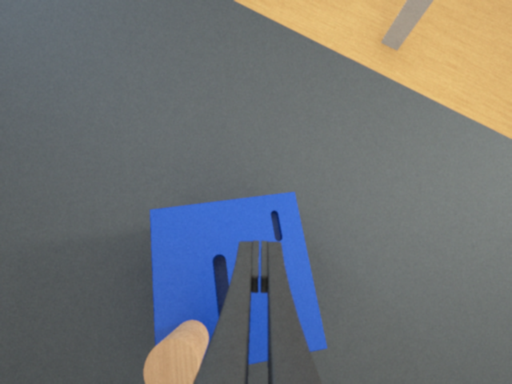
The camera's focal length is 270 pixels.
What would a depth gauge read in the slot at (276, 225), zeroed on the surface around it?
around 1 centimetre

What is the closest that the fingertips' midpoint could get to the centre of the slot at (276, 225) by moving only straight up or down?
around 4 centimetres

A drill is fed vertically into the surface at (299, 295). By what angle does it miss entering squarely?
around 0°

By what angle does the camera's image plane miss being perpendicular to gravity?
around 19°

